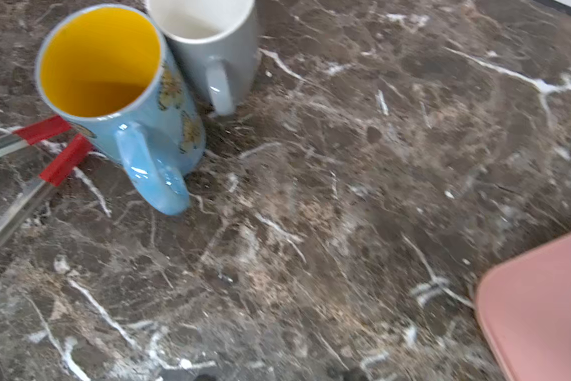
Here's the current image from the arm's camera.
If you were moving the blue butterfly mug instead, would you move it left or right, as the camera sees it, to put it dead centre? right
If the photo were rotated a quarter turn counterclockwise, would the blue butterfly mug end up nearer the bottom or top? bottom
